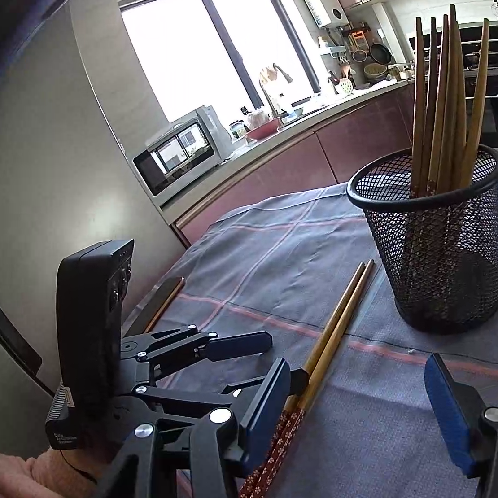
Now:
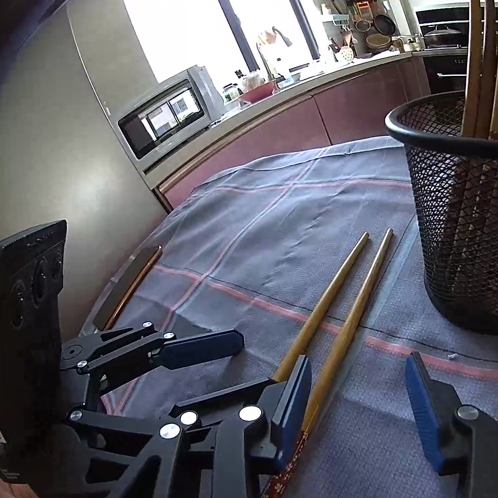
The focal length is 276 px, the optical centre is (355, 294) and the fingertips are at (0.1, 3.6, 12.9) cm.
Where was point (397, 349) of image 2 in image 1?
[371, 349]
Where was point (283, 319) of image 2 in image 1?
[289, 332]
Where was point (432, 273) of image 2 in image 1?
[394, 291]
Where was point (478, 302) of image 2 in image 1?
[428, 310]
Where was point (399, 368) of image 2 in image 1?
[371, 362]
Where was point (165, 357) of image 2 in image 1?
[209, 351]
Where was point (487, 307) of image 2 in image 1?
[436, 314]
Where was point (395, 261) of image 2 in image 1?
[374, 284]
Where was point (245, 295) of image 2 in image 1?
[260, 316]
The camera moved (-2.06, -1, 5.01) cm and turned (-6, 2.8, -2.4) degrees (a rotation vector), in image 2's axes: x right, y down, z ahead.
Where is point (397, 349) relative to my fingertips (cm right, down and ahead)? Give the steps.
Match in image 1: (371, 349)
Lens distortion: small
With the camera's turn undone = (371, 349) rotated by (6, -2.8, 2.4) degrees = (356, 320)
Parallax in x = 356 - 397 = -41 px
Pixels from centre = 356 - 355 = 1 px
Depth = (focal length * move right - pixels from centre * move ahead) / parallax = (276 * (-2.06) - 1 * 5.01) / (-41) = (-568.56 - 5.01) / (-41) = -573.57 / (-41) = 14.0 cm
Right of the camera = (x - centre x) * depth / focal length = (397 - 355) * 14.0 / 276 = 2.1 cm
Down from the camera = (y - centre y) * depth / focal length = (349 - 294) * 14.0 / 276 = 2.8 cm
From the fingertips = (right, down, depth) - fingertips = (2.1, 2.8, 14.0) - (0.1, 3.6, 12.9) = (2.0, -0.8, 1.1) cm
Would closing now pinch that exact spot? maybe
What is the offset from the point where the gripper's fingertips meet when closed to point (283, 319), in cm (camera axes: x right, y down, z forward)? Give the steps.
Match in image 1: (289, 332)
Lens distortion: small
With the camera's turn undone = (289, 332) rotated by (6, -2.8, 2.4) degrees = (274, 300)
Parallax in y = 300 - 319 = -19 px
Pixels from centre = 300 - 294 = 6 px
Depth = (focal length * move down - pixels from centre * move ahead) / parallax = (276 * (-1) - 6 * 5.01) / (-19) = (-276 - 30.06) / (-19) = -306.06 / (-19) = 16.1 cm
Right of the camera = (x - centre x) * depth / focal length = (283 - 355) * 16.1 / 276 = -4.2 cm
Down from the camera = (y - centre y) * depth / focal length = (319 - 294) * 16.1 / 276 = 1.5 cm
From the fingertips = (right, down, depth) - fingertips = (-4.2, 1.5, 16.1) - (0.1, 3.6, 12.9) = (-4.3, -2.1, 3.2) cm
Would closing now pinch that exact spot? no
